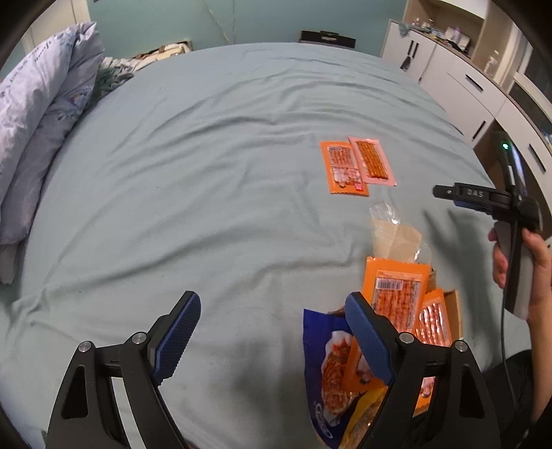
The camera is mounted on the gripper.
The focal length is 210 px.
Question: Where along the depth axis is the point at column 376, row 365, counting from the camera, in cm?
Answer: The range from the camera to the point at column 376, row 365 is 6.9 cm.

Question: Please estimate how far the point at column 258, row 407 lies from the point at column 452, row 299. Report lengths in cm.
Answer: The segment joining the point at column 258, row 407 and the point at column 452, row 299 has a length of 24.3 cm.

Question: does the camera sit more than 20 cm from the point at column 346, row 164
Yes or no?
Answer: Yes.

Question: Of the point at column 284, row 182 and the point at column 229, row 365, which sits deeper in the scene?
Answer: Out of the point at column 284, row 182 and the point at column 229, row 365, the one further from the camera is the point at column 284, row 182.

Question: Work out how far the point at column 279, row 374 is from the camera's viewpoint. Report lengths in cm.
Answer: The point at column 279, row 374 has a depth from the camera of 19.2 cm.

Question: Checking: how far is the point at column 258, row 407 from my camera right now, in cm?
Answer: The point at column 258, row 407 lies at roughly 17.4 cm from the camera.

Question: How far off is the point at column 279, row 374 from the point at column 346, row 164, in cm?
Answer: The vector from the point at column 346, row 164 to the point at column 279, row 374 has a length of 30.4 cm.

